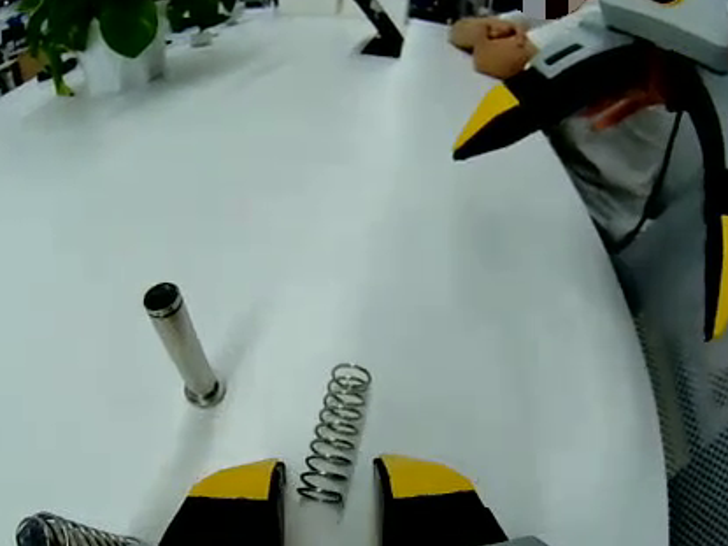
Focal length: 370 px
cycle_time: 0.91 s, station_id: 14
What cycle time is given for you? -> The cycle time given is 0.91 s.
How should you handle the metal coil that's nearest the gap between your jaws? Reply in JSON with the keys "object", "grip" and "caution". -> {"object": "metal spring", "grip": "close gently across the sides of the coil near its middle", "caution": "avoid squeezing hard, as the coils could bend or slip out"}
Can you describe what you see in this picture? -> My yellow-tipped black gripper jaws are over a white table with metal springs and an upright metal pin on it, while another similar gripper, a person's hand and a potted plant are farther back.
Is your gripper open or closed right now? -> Open, with a gap between the jaws
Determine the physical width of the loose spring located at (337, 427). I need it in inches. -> about 0.7 inches
